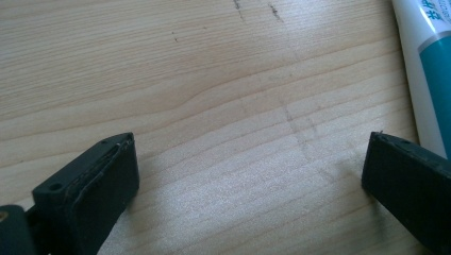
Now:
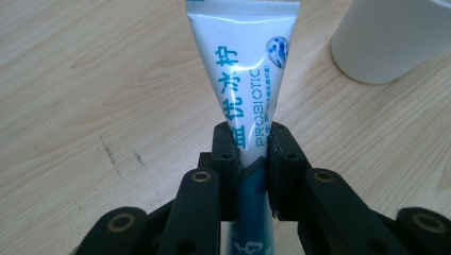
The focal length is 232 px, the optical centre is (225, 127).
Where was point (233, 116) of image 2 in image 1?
moved
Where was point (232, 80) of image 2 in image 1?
out of view
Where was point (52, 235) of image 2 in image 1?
[127, 58]
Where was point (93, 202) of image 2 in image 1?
[197, 39]
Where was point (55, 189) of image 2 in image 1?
[151, 14]
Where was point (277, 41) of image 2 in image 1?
moved
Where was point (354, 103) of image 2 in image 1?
out of view
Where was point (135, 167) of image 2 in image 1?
[267, 19]
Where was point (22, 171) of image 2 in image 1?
out of view
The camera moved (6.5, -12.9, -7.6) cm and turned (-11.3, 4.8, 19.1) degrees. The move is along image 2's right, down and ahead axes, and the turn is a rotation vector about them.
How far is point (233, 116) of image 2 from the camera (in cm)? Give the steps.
In image 1: it moved, so can't triangulate
Depth by eye ~ 8.6 cm
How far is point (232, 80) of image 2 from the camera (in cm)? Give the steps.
In image 1: out of view, so can't triangulate
Depth by eye ~ 8.2 cm
